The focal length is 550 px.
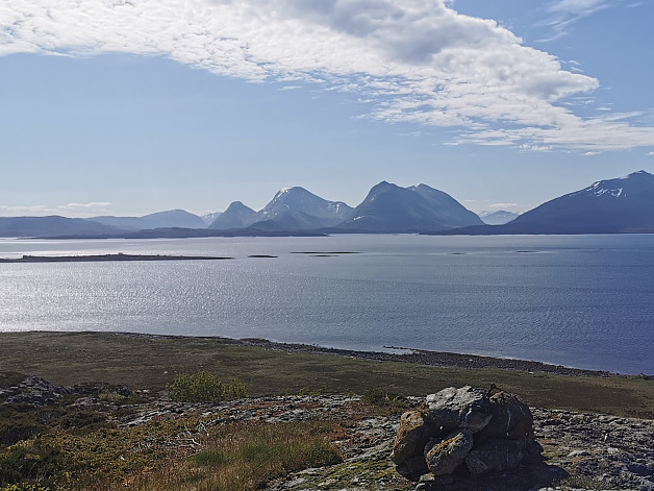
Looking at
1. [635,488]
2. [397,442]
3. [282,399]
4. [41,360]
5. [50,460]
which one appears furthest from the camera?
[41,360]

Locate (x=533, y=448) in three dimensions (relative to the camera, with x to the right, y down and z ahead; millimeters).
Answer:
(5366, 5302, 13634)

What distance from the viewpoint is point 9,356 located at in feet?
231

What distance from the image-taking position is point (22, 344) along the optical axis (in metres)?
80.5

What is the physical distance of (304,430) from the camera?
21.4m

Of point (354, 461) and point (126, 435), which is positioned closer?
point (354, 461)

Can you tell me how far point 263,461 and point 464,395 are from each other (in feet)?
23.1

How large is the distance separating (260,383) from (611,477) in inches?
1770

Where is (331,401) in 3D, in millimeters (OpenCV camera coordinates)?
(302, 8363, 28764)

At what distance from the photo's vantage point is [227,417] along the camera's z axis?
26.9 m

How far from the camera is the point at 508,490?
39.1ft

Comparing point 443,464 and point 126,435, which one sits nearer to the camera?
point 443,464

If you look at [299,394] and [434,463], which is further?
[299,394]

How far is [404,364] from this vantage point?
222ft

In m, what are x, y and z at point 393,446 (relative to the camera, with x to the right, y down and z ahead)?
(1.95, 5.91, 15.64)

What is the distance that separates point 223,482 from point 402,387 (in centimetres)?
3966

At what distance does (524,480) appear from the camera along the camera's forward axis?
1231cm

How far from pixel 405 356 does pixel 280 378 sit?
994 inches

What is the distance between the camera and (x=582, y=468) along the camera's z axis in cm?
1274

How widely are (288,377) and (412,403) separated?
32940 millimetres

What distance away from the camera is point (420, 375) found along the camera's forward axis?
59.0 metres

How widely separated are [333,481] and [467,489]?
3.98m

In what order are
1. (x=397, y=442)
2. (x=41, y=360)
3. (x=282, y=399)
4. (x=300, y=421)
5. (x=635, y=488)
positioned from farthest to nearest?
(x=41, y=360) > (x=282, y=399) > (x=300, y=421) > (x=397, y=442) > (x=635, y=488)
